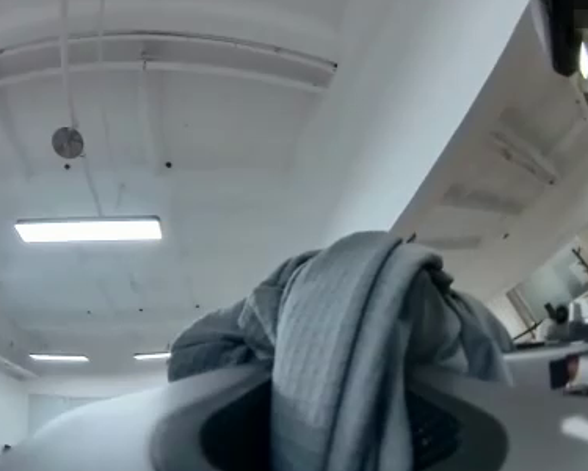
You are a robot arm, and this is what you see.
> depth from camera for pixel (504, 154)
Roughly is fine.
Roughly 263 cm from the viewpoint.
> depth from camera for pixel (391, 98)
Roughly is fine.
Roughly 108 cm from the viewpoint.
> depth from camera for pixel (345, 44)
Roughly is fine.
Roughly 145 cm from the viewpoint.
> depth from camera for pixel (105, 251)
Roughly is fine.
Roughly 268 cm from the viewpoint.
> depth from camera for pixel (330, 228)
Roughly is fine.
Roughly 180 cm from the viewpoint.
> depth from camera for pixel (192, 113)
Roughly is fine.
Roughly 183 cm from the viewpoint.
